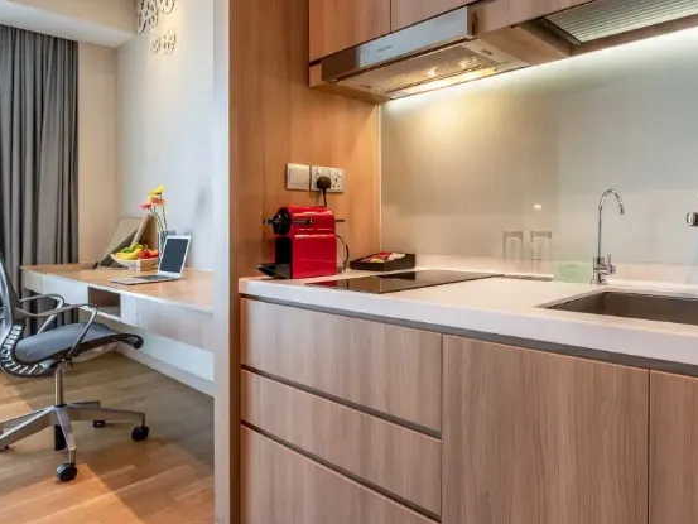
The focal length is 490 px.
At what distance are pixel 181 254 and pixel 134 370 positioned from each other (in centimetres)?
133

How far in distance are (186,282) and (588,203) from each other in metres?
1.99

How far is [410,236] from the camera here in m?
1.98

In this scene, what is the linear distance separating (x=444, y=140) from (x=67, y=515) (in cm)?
197

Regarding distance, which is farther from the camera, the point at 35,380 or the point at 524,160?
the point at 35,380

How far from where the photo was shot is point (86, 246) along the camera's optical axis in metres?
4.28

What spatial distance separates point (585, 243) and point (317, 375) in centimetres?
90

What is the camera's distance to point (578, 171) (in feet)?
4.83

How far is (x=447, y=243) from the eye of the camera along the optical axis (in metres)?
1.87

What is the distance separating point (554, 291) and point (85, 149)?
4.11m

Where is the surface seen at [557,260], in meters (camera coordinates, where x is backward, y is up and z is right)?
(-1.53, 0.01, 0.68)

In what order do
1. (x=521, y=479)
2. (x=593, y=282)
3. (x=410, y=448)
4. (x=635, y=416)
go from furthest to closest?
1. (x=593, y=282)
2. (x=410, y=448)
3. (x=521, y=479)
4. (x=635, y=416)

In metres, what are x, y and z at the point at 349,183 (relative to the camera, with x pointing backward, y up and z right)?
(-1.94, 0.31, 0.01)

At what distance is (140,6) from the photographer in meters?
3.80

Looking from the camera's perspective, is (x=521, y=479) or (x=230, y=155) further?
(x=230, y=155)

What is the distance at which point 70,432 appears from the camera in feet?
7.98

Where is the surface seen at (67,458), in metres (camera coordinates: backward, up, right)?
(-2.50, -0.88, -1.25)

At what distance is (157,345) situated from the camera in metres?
3.77

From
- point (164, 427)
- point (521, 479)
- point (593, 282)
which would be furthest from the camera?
point (164, 427)

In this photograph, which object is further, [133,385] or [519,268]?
[133,385]

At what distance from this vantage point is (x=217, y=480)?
176 centimetres

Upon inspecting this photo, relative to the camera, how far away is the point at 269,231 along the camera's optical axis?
1706mm

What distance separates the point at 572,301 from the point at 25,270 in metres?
3.81
